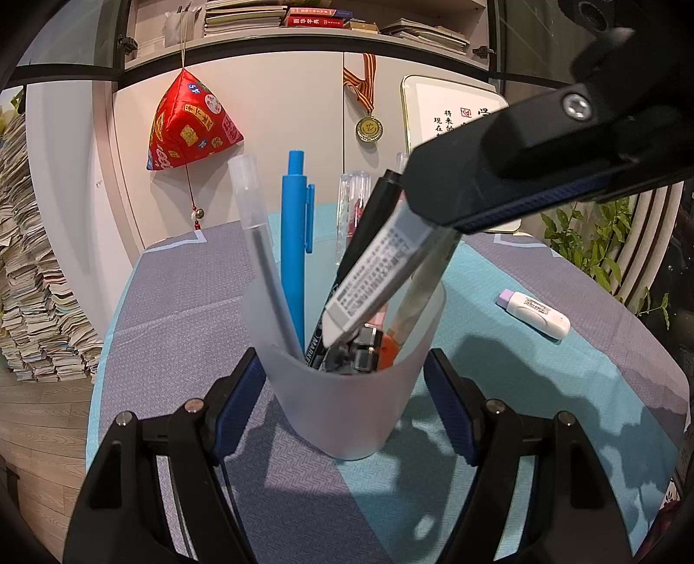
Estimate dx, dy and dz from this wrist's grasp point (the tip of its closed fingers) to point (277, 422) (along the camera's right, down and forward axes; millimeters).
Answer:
(-43, 49, 10)

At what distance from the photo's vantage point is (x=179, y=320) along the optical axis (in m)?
0.204

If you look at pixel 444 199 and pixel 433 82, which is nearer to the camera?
pixel 444 199

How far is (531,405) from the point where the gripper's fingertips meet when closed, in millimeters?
141

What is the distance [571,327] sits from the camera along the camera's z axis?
0.197 metres

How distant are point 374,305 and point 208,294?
0.216 meters

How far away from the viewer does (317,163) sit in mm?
567

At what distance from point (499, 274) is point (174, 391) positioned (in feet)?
1.090

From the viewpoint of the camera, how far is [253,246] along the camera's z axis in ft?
0.309

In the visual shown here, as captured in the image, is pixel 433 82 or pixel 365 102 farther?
pixel 365 102

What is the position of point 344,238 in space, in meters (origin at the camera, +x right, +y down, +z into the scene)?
(-0.002, -0.021, 0.123)

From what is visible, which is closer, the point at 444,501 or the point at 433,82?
the point at 444,501

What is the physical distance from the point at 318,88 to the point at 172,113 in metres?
0.317

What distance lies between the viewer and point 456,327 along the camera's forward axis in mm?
207

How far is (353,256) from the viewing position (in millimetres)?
100

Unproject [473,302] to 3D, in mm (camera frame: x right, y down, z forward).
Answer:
(118, 18, 233)

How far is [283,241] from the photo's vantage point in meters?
0.105

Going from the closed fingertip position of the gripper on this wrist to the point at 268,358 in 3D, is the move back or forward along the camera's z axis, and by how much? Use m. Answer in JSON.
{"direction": "back", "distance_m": 0.038}

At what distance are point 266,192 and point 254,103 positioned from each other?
0.209m

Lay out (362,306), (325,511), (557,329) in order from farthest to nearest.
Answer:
(557,329) → (325,511) → (362,306)

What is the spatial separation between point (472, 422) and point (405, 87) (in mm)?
399

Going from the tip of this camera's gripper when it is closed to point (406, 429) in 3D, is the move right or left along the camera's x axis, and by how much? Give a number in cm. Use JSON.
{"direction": "right", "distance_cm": 3.5}

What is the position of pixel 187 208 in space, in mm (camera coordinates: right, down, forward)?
(-363, -167, 502)

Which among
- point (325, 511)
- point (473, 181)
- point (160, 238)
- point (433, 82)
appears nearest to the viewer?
point (473, 181)

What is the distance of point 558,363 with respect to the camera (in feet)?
0.546

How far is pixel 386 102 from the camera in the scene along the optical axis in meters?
0.530

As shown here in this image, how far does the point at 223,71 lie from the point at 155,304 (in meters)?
0.472
